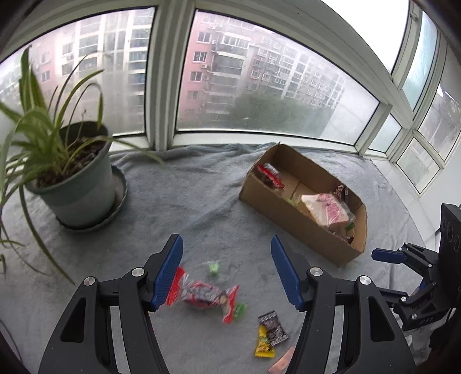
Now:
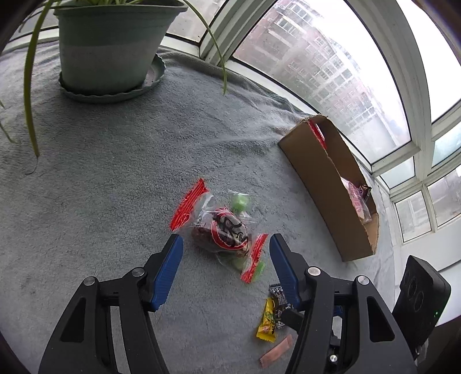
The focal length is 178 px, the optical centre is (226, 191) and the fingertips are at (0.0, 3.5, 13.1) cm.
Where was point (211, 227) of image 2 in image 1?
[191, 297]
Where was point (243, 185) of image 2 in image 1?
[214, 253]
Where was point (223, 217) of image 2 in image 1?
[197, 288]
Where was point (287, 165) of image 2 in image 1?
[252, 213]
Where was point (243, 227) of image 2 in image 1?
[214, 290]
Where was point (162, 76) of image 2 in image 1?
[127, 185]
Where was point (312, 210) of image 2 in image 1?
[287, 240]
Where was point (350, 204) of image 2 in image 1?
[317, 224]
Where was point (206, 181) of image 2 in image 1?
[185, 262]
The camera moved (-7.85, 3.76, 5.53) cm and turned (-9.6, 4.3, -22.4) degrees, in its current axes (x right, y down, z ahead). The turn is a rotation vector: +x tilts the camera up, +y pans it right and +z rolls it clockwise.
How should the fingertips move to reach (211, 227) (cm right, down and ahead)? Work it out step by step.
In image 1: (191, 297)
Lens distortion: too large to triangulate
Depth by eye ≈ 12.6 cm
Right of the camera = (x - centre x) * depth / focal length = (211 - 226) * 12.6 / 178 = -1.1 cm
Down from the camera = (y - centre y) * depth / focal length = (227 - 191) * 12.6 / 178 = 2.5 cm
From the fingertips = (right, down, depth) - fingertips = (-1.1, 2.5, 12.6) - (0.0, 3.5, 13.1) = (-1.1, -1.0, -0.5) cm
Would closing now pinch that exact spot? yes
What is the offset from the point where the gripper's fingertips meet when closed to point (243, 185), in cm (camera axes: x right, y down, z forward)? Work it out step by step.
In image 1: (214, 253)
Lens distortion: small
Without the rotation = (214, 253) rotated by (9.6, -4.3, 22.4) degrees = (185, 211)
Disparity in x = 185 - 243 = -58 px
Pixels from centre = 185 - 226 = -41 px
Depth = (focal length * move right - pixels from centre * move ahead) / disparity = (178 * (-7.85) - (-41) * 5.53) / (-58) = (-1397.3 - (-226.73)) / (-58) = -1170.57 / (-58) = 20.2 cm
Right of the camera = (x - centre x) * depth / focal length = (243 - 226) * 20.2 / 178 = 1.9 cm
Down from the camera = (y - centre y) * depth / focal length = (185 - 191) * 20.2 / 178 = -0.7 cm
From the fingertips = (right, down, depth) - fingertips = (1.9, -0.7, 20.2) - (0.0, 3.5, 13.1) = (1.9, -4.2, 7.1) cm
Would closing now pinch that exact spot? no
